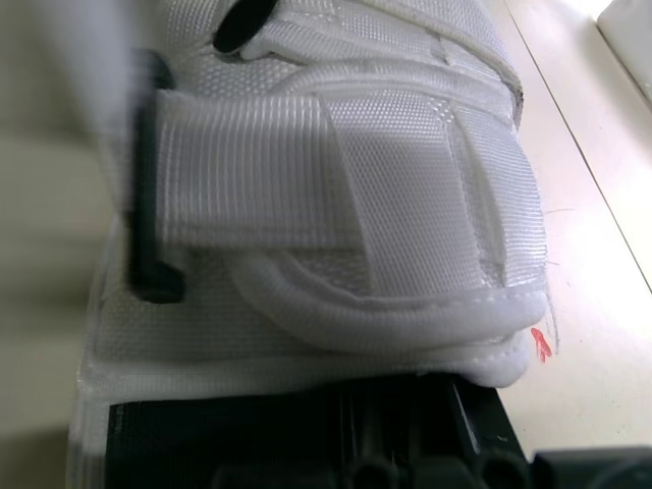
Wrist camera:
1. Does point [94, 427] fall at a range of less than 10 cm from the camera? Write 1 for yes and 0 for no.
1
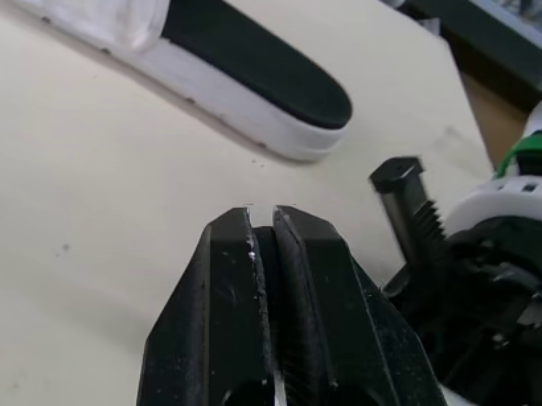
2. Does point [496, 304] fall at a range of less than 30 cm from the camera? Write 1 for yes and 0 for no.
1
